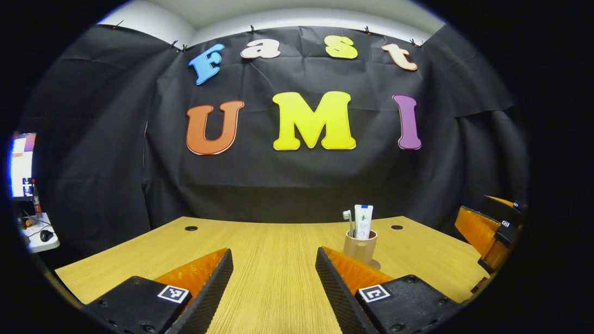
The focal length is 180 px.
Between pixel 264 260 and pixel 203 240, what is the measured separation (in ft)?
0.723

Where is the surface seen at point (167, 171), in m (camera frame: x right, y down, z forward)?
(-0.570, 0.009, 0.618)

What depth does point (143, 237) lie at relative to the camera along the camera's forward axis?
14.28 inches

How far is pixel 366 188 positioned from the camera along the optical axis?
645 millimetres

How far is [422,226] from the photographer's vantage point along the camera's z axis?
0.505m

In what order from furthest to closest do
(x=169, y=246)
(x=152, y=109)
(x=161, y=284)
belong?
(x=152, y=109)
(x=169, y=246)
(x=161, y=284)

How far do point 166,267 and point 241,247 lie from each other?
0.230 m

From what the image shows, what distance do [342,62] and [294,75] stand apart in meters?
0.252

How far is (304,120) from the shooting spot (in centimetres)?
64.5

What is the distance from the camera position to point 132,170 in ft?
1.761

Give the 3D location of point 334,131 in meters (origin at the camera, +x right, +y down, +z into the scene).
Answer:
(0.145, -0.153, 0.644)

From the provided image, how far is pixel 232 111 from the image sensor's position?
66.5 centimetres

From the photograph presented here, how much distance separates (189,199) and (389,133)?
2.931 feet

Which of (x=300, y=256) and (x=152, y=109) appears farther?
(x=152, y=109)

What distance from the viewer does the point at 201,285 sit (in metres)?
0.067

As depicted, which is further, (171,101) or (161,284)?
(171,101)

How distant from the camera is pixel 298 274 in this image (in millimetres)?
316

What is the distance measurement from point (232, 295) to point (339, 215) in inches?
20.03

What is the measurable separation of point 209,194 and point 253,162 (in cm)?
23.6

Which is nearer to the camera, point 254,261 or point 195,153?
point 254,261

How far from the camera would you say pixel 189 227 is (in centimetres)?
52.9

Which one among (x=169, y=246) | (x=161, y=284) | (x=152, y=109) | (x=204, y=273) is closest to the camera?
(x=161, y=284)

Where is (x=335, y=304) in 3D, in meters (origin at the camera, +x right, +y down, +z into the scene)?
(0.026, 0.090, 0.071)
